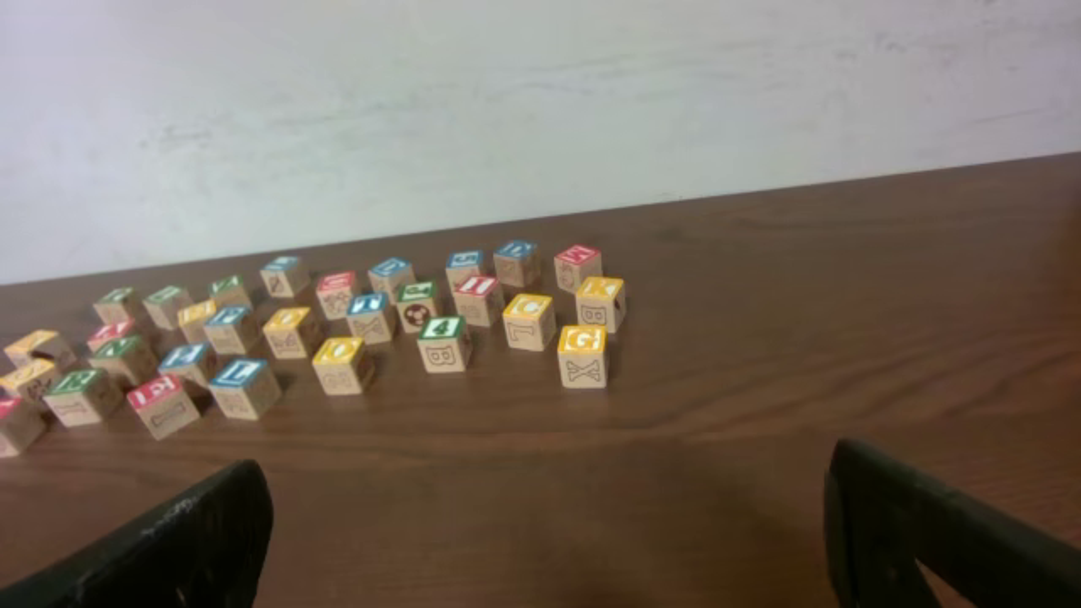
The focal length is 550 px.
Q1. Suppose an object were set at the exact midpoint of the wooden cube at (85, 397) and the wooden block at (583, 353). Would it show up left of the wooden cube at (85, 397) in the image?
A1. no

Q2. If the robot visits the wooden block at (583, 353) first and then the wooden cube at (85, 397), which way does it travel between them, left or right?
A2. left

